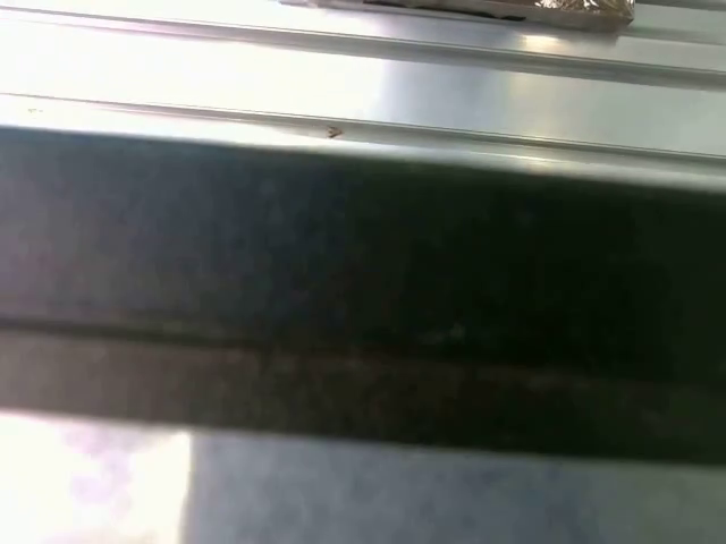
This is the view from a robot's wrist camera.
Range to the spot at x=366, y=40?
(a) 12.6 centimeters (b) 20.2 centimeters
b
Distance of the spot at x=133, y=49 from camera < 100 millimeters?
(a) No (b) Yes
a
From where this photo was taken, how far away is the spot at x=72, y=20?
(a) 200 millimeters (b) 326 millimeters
a
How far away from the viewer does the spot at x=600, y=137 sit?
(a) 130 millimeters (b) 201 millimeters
b
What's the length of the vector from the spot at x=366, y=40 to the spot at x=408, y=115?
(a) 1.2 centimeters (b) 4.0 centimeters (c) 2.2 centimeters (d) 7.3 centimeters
b
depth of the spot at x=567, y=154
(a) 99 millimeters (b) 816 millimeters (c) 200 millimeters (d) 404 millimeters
c
